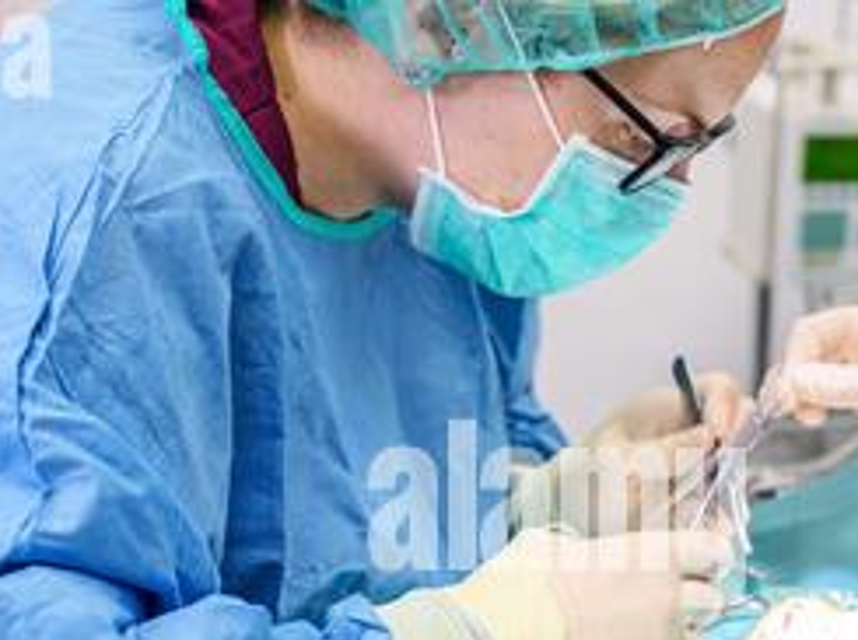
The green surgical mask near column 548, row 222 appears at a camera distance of one hundred twenty-five centimetres.
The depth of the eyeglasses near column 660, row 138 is one hundred twenty-one centimetres.
